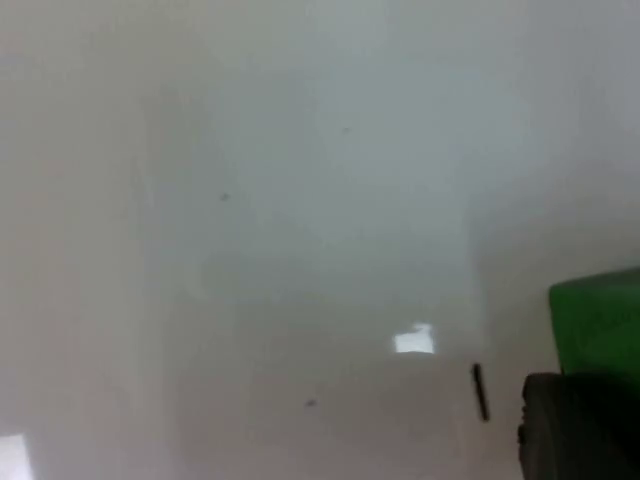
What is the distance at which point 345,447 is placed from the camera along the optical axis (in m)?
0.130

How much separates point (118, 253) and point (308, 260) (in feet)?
0.126

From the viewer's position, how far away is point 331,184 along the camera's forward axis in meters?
0.132

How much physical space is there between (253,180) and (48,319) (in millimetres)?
48

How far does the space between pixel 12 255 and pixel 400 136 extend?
83 mm

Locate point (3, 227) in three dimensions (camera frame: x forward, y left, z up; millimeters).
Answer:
(119, 62, 4)

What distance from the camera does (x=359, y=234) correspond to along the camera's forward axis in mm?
133

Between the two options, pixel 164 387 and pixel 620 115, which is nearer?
pixel 164 387

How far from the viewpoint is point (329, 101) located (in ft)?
0.435

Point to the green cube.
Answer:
(600, 318)

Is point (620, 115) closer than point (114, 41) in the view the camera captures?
No

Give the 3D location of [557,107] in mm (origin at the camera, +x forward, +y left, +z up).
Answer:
(143, -54, 33)

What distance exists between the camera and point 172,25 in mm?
127

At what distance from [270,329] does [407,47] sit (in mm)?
69

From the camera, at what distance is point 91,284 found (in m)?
0.122

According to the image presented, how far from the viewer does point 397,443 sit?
5.20 inches

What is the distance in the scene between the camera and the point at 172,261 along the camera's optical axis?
0.409 ft
